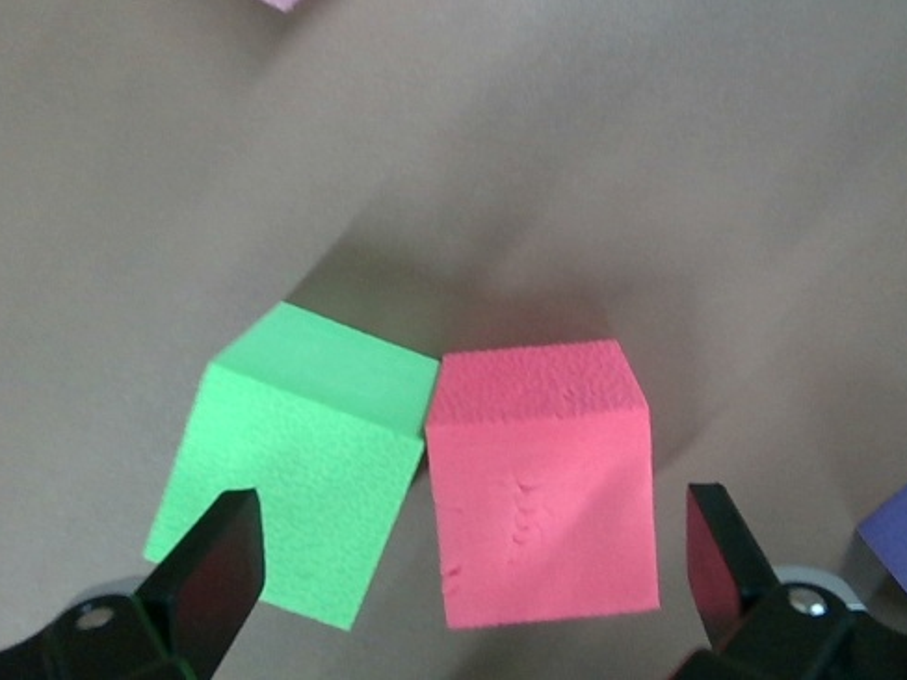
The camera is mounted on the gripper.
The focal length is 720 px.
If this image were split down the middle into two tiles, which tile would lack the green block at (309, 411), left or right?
right
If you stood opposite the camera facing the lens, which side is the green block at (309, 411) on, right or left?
right
